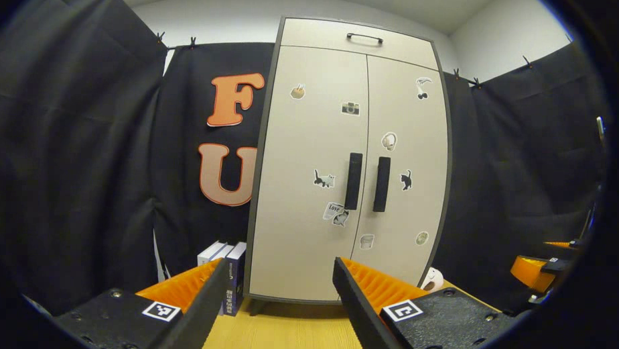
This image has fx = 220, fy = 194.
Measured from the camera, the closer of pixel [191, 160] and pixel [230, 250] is pixel [230, 250].
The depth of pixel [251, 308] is 615 millimetres.
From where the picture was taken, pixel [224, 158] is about 986 millimetres away.
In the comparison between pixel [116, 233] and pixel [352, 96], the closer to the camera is pixel [352, 96].
